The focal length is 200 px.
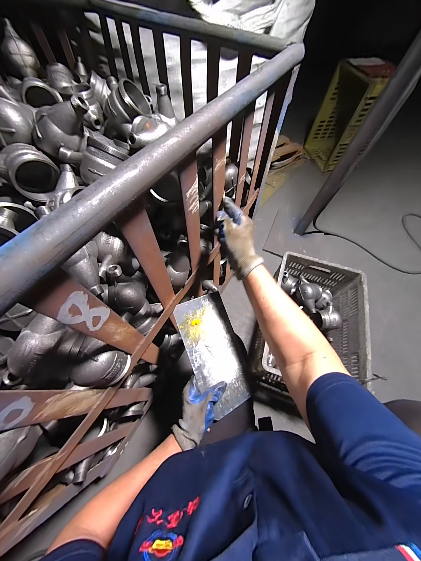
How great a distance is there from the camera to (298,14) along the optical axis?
2.446 feet

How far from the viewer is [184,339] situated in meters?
0.394

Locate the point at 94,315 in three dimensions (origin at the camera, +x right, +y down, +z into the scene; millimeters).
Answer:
(-140, 42, 236)

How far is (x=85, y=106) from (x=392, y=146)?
1861mm

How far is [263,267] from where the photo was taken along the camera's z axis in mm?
345

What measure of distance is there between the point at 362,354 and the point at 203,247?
1.991 ft

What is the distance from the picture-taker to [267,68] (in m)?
0.320

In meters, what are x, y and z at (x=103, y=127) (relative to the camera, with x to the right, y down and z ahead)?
(-0.274, -0.393, 0.499)

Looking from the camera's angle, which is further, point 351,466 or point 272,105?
point 272,105

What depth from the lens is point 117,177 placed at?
0.180 metres

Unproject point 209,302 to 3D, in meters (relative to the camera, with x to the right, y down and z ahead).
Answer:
(-0.003, 0.049, 0.439)

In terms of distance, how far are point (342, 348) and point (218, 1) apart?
122.2 cm

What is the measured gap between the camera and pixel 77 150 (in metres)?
0.379

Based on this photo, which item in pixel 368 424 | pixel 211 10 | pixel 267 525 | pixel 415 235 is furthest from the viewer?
pixel 415 235

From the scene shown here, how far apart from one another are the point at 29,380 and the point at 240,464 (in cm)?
32.4

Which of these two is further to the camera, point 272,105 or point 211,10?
point 211,10

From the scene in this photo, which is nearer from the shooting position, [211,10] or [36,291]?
[36,291]

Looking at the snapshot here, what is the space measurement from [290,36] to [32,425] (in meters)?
1.370

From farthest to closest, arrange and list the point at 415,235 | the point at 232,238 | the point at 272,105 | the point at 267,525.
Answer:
1. the point at 415,235
2. the point at 272,105
3. the point at 232,238
4. the point at 267,525

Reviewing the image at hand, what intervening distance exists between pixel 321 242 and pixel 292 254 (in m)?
0.458

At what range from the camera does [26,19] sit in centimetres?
66.0

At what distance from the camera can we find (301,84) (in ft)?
6.285

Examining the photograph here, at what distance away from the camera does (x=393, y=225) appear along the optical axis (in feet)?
4.108
